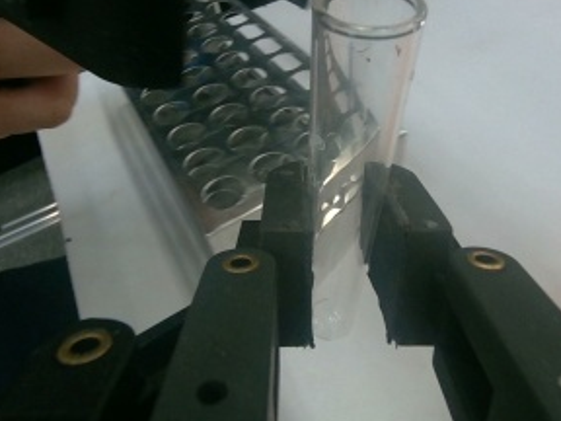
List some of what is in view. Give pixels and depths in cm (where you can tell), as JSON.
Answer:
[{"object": "clear test tube", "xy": [353, 153]}, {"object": "silver rack", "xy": [230, 131], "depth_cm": 20.7}]

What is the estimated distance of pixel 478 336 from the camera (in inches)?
2.39

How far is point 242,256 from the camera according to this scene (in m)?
0.076

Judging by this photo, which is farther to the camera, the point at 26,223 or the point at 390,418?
the point at 26,223

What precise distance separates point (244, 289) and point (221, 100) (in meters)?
0.174

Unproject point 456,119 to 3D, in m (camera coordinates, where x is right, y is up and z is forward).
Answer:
(0.126, 0.064, 0.292)

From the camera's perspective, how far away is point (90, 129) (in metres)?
0.352

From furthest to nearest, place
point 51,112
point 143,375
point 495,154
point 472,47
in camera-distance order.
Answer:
point 472,47, point 495,154, point 51,112, point 143,375

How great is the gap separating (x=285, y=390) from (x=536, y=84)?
0.280 metres

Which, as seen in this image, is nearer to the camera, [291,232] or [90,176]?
[291,232]

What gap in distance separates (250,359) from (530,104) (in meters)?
0.314

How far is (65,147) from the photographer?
1.125ft

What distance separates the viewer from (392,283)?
0.271 ft

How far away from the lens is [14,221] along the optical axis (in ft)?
3.960

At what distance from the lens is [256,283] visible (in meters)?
0.068

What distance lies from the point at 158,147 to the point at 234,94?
0.049 metres

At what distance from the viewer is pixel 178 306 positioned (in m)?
0.236

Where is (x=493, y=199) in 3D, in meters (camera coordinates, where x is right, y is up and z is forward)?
(0.128, 0.006, 0.244)
